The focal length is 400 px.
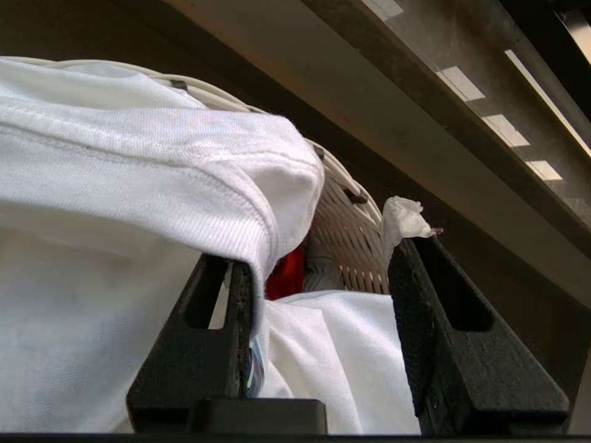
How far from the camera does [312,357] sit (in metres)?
0.189

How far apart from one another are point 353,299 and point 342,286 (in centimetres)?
5.6

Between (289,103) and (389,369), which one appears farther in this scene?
(289,103)

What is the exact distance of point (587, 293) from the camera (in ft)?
2.992

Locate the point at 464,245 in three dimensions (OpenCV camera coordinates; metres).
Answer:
(0.344, 0.048, 0.824)

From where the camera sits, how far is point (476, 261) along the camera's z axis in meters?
0.855

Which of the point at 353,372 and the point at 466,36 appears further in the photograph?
the point at 466,36

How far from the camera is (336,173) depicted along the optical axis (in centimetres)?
22.1

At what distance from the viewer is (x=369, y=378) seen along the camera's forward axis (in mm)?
208

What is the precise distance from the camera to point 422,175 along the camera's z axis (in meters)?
0.594

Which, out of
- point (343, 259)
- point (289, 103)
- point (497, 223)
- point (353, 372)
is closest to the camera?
point (353, 372)

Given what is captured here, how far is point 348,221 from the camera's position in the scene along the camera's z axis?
0.246m

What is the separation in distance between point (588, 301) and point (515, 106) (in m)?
0.810

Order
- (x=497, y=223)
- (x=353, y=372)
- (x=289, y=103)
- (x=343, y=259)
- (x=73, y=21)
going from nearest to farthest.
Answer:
(x=353, y=372) < (x=343, y=259) < (x=73, y=21) < (x=289, y=103) < (x=497, y=223)

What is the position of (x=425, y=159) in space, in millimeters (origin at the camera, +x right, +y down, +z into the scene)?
(174, -84, 544)

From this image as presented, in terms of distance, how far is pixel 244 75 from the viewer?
0.502m

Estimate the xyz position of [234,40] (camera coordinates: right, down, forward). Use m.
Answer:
(-0.066, -0.195, 0.432)

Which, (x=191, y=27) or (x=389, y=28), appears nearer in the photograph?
(x=389, y=28)

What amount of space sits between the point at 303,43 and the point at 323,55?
2.2 centimetres

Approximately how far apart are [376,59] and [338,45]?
0.043 meters

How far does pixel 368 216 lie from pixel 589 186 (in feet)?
1.436

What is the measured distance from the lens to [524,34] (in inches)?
14.78

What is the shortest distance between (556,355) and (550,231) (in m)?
0.627
